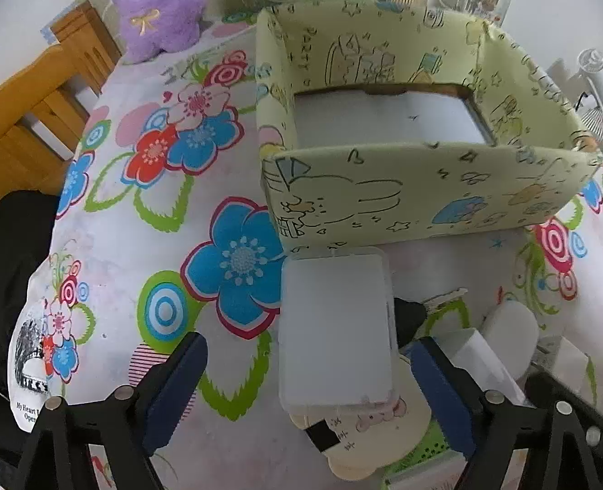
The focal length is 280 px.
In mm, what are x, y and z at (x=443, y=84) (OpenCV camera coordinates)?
(131, -153, 206)

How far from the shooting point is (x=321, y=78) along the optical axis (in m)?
0.199

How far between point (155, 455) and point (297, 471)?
10.3cm

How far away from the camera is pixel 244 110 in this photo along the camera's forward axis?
0.234m

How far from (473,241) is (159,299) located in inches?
9.01

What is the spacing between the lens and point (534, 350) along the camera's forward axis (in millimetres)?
130

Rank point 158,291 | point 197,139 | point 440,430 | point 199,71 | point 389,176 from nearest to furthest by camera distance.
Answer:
point 389,176, point 440,430, point 158,291, point 197,139, point 199,71

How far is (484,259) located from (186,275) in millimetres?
211

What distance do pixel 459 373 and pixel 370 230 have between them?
3.41 inches

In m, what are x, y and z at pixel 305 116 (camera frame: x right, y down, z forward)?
(0.003, -0.104, 0.210)

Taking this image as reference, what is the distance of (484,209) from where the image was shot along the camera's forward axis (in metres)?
0.129

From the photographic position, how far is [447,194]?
0.367ft

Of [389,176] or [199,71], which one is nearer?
[389,176]

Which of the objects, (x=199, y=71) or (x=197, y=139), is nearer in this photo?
(x=197, y=139)

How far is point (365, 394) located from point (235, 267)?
11.3cm

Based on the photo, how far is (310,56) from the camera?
18.0cm

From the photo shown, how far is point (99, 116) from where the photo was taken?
0.873ft

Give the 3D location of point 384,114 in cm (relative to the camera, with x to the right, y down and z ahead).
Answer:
(6.9, -11.2, 21.2)

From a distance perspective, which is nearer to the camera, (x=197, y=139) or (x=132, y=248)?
(x=132, y=248)

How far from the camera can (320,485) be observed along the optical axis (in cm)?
12.7

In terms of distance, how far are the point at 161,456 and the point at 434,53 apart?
1.234ft

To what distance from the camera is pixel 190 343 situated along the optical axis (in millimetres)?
100

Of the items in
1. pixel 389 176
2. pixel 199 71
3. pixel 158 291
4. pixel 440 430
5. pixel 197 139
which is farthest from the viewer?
pixel 199 71
